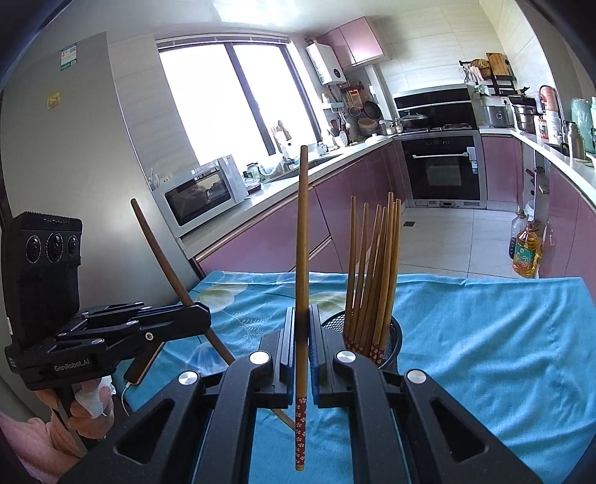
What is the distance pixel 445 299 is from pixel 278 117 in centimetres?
215.3

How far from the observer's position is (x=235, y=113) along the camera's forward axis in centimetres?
153.4

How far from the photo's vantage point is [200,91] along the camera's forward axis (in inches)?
49.51

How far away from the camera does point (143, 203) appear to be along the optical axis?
1.803 ft

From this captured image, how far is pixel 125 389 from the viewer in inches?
13.21

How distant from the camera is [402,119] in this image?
194.5cm

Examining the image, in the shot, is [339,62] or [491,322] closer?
[491,322]

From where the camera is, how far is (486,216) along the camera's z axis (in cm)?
160.0

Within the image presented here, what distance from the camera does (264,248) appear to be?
102.0 cm

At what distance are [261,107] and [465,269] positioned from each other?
6.894ft

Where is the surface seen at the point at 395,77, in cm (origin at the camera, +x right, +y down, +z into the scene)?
(113.8, -212.8, 189.1)

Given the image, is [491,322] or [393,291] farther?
[491,322]

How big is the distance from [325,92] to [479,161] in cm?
172.9

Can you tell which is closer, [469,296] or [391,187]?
[469,296]

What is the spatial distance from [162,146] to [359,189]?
4.490ft

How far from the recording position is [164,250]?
2.013ft

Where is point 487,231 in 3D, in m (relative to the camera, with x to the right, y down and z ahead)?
(1.591, -0.224, 1.441)
